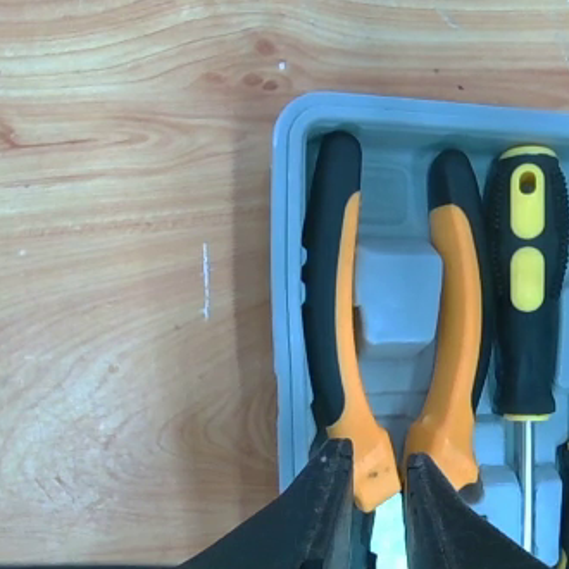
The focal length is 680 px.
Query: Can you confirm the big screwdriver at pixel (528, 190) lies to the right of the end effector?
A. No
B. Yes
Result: B. Yes
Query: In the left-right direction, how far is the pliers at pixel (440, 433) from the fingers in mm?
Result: Right: 18 mm.
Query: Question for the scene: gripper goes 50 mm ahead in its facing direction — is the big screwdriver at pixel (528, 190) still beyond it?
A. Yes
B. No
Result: A. Yes
